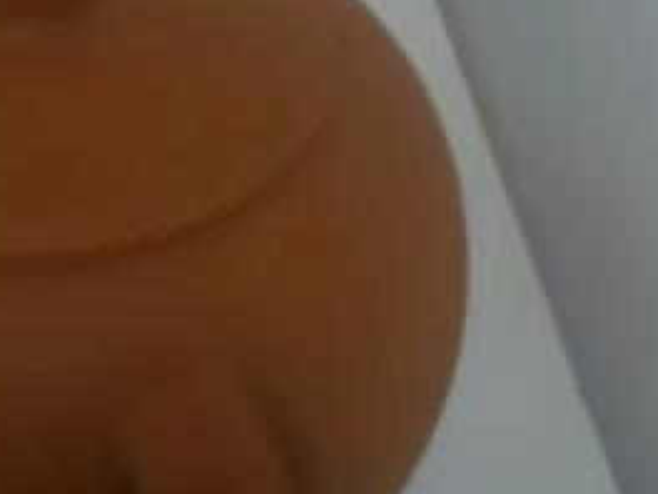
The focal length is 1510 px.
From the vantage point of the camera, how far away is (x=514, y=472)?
0.361 m

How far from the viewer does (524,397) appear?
14.60 inches

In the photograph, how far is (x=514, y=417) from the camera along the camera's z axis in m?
0.366

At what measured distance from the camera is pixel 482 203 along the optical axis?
38.1 cm

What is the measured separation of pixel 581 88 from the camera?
1.292 feet

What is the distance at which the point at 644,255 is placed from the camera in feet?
1.292
